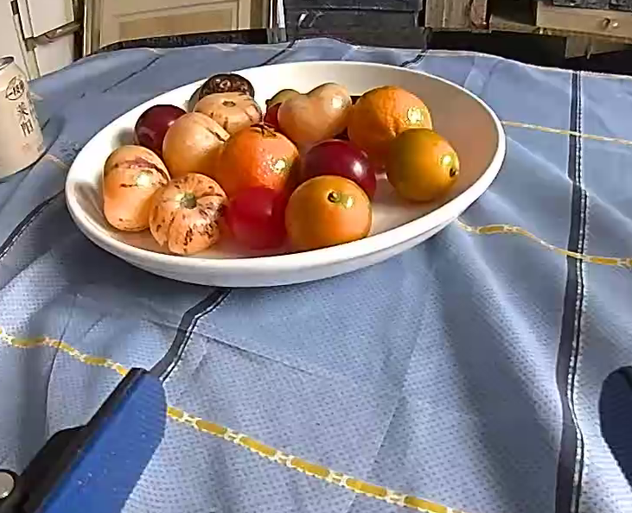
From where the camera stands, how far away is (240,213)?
247 mm

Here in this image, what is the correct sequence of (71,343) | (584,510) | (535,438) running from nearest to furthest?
(584,510) < (535,438) < (71,343)

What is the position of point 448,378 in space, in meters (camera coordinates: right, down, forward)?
(0.050, 0.047, 0.195)

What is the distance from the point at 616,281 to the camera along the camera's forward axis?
0.22 metres

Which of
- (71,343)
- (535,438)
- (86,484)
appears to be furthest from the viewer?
(71,343)

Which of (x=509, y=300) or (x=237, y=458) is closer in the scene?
(x=237, y=458)

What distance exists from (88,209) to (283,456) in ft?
0.56

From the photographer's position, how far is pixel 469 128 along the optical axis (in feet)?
1.01

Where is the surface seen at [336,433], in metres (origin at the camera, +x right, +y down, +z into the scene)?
(0.006, 0.064, 0.183)

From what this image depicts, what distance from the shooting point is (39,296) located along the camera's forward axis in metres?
0.25

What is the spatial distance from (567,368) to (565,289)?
48 millimetres

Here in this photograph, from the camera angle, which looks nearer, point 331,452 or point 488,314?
point 331,452

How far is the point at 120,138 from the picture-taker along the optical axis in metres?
0.34

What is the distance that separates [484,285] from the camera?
0.755 feet

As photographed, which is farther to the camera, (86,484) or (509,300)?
(509,300)

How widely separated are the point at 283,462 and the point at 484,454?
69 mm

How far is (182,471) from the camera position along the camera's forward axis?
0.17m

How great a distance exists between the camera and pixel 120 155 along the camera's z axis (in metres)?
0.26

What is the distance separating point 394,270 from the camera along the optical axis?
250mm

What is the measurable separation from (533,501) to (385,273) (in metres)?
0.13

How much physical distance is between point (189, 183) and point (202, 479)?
14.2 centimetres

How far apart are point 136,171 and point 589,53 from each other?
1271mm

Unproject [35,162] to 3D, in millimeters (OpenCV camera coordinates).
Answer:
(-237, -74, 395)
